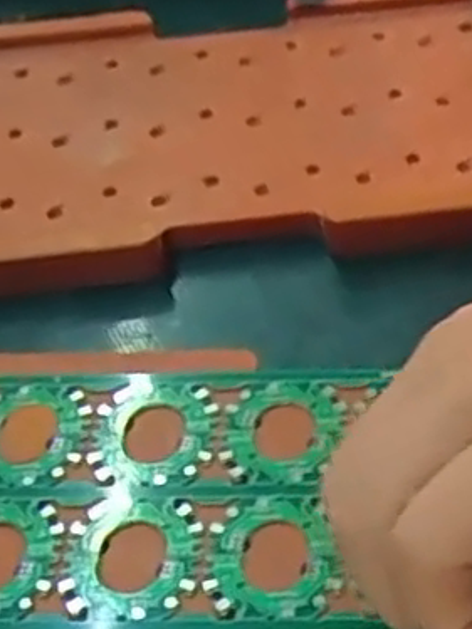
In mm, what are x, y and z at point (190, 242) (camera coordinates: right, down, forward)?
(-14, -23, 349)

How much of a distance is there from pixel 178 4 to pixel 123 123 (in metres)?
0.119

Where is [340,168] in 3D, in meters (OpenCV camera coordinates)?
(0.036, -0.048, 0.358)

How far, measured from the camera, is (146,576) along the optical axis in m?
0.245

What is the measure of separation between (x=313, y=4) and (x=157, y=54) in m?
0.065

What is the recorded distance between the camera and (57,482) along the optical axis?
268mm

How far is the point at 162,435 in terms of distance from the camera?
27.6 cm

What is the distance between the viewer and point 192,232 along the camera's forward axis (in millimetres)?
347

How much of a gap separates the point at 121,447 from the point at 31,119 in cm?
16.2

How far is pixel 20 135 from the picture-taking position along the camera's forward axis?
38.8 centimetres

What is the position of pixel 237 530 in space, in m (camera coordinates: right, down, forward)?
(0.000, 0.053, 0.250)

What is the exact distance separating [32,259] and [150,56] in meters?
0.117

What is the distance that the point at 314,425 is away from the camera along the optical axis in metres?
0.273

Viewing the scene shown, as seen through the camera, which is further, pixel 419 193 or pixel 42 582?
pixel 419 193

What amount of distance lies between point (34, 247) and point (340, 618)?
6.59 inches

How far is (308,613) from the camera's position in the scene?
23.1cm

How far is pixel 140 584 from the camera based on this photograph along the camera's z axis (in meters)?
0.244

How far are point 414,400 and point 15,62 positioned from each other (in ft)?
0.877

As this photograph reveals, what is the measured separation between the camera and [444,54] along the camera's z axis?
404mm

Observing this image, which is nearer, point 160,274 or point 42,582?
point 42,582
